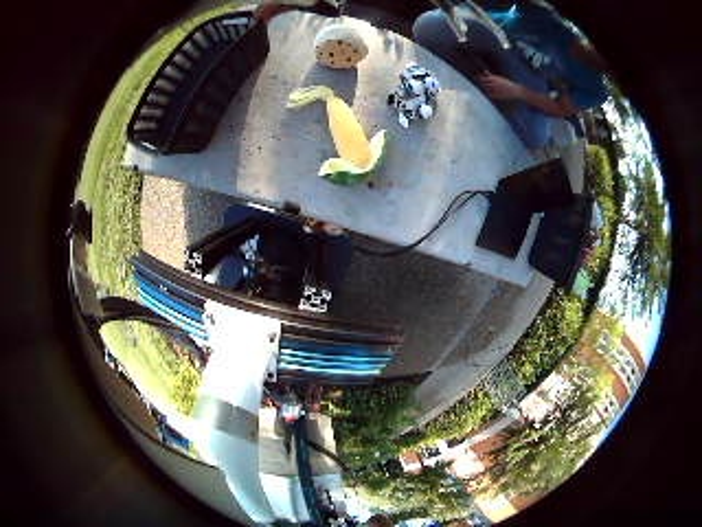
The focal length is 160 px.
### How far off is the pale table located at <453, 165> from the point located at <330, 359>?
55 centimeters.

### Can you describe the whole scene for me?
A round fisheye view shows a pale table outdoors with a yellow and green plush toy, a black and white patterned toy and a rounded, spotted cream object on it. A black slatted basket sits at one end, and a person is beside the table. Grass, bushes and a brick-coloured building can be seen around the edges.

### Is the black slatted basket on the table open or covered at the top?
It is open at the top.

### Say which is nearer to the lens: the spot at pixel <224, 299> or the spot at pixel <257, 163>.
The spot at pixel <224, 299>.

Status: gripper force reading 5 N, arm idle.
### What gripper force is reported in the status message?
5 N

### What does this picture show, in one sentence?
It shows an outdoor table with a few soft toys and a black basket on it, seen through a fisheye lens beside some greenery.

